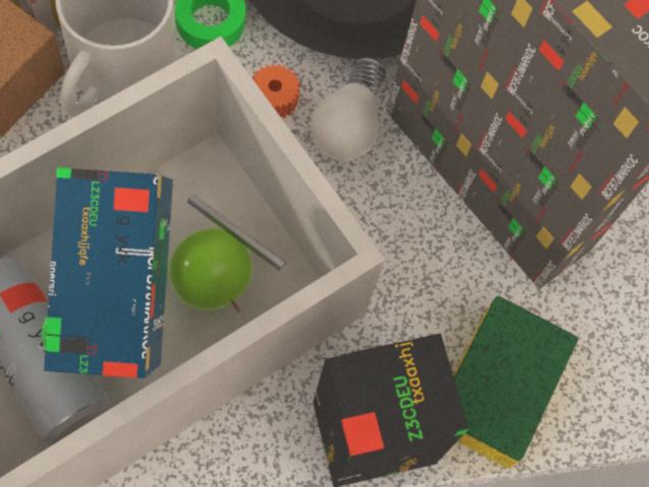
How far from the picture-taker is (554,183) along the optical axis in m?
0.777

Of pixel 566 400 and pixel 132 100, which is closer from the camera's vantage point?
pixel 132 100

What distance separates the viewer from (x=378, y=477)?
2.729 feet

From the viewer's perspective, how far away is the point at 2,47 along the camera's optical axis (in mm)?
865

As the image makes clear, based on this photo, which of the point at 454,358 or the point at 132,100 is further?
the point at 454,358

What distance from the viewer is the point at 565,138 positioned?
0.731 meters

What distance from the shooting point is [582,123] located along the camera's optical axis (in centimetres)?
70.4

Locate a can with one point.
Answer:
[20,348]

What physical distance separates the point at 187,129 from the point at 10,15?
160 millimetres

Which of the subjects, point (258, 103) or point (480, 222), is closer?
point (258, 103)

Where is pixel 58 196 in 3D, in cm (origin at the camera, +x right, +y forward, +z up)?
(-16.0, 69.2, 2.8)

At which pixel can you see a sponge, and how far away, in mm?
(509, 379), 828 mm

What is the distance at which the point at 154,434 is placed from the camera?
78.9 centimetres

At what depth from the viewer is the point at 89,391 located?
0.790 meters

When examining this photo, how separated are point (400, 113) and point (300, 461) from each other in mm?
283

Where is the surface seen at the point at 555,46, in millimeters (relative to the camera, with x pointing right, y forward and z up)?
(134, 680, 115)

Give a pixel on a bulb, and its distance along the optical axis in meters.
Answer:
[350, 114], 0.877 meters

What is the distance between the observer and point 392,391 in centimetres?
72.9

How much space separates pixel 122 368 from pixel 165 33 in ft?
0.930

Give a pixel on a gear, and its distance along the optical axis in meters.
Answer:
[279,87], 0.928 meters

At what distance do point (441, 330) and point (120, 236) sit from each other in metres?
0.289
